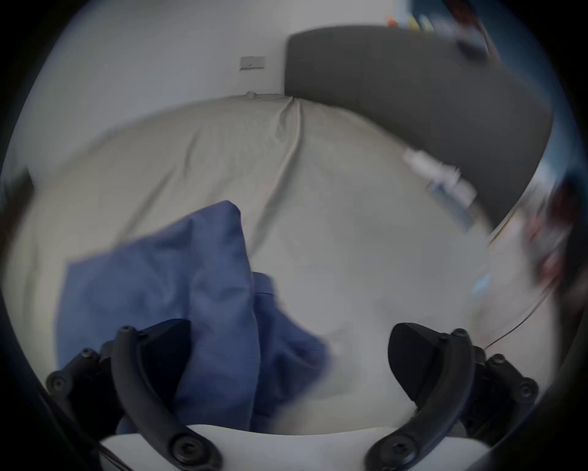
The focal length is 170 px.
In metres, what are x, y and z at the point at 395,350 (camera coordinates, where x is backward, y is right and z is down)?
(-0.067, 0.052, 0.059)

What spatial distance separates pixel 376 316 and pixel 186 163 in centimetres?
36.8

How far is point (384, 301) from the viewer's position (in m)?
0.153

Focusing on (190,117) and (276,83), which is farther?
(276,83)

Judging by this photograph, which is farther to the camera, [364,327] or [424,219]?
[424,219]

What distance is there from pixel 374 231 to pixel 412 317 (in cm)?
11.5

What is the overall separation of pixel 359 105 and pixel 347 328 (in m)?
0.846

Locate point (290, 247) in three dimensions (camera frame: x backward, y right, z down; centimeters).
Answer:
(-17.9, -0.4, 1.1)

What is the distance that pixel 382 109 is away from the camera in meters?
0.522

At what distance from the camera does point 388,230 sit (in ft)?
0.700

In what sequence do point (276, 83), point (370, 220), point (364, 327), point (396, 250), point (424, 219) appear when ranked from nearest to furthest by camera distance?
point (364, 327), point (396, 250), point (370, 220), point (424, 219), point (276, 83)

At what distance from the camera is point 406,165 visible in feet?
1.186

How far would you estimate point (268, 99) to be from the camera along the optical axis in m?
0.777

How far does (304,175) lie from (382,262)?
0.558 ft

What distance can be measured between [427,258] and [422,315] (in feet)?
0.289

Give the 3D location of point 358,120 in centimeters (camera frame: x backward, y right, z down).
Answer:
(-59.3, 26.6, -48.6)

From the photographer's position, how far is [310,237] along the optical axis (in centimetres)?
19.0

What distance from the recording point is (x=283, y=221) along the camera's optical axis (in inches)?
7.81

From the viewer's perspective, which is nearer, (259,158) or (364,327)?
(364,327)

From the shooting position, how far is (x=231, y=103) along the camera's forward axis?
67.5cm

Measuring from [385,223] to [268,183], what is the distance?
174 mm

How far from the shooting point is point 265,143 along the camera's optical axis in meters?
0.326

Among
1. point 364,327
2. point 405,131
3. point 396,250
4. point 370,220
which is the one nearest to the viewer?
point 364,327
